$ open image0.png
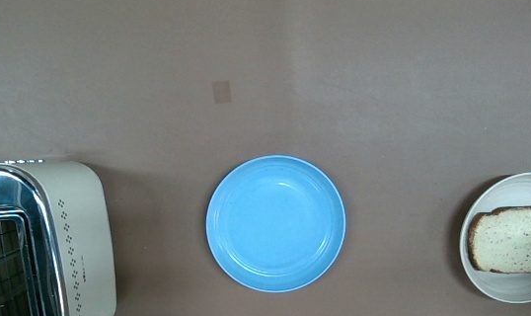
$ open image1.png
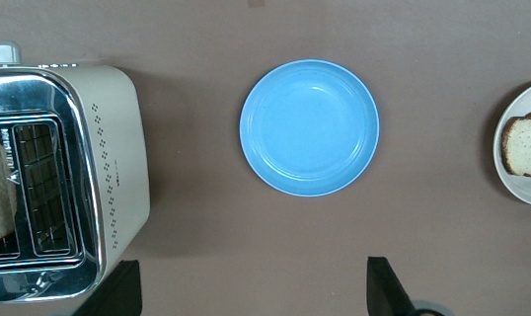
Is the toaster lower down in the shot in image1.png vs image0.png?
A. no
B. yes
A. no
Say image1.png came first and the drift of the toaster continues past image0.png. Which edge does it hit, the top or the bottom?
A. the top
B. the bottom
B. the bottom
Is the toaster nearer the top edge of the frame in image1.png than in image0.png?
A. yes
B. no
A. yes
